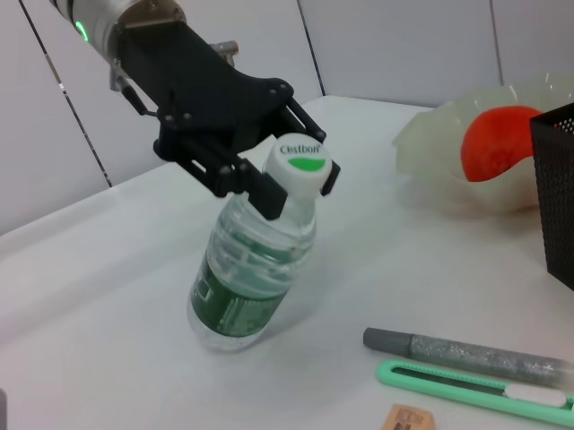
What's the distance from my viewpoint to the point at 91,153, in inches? 33.1 in.
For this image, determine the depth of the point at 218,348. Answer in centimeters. About 39.9 cm from the camera.
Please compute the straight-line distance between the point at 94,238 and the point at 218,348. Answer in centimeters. Roughly 34.4 cm in a straight line.
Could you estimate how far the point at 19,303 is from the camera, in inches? Roughly 22.5 in.
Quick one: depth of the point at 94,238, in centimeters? I'd say 67.7 cm.
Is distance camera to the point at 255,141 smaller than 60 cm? Yes.
